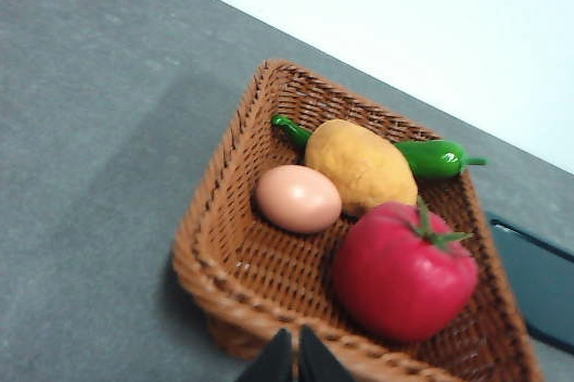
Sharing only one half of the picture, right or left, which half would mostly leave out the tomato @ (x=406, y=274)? left
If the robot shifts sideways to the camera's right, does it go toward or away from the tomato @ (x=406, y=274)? toward
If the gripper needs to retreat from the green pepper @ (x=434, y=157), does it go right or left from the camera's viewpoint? left
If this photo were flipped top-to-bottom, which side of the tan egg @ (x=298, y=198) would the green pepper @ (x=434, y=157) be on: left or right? right
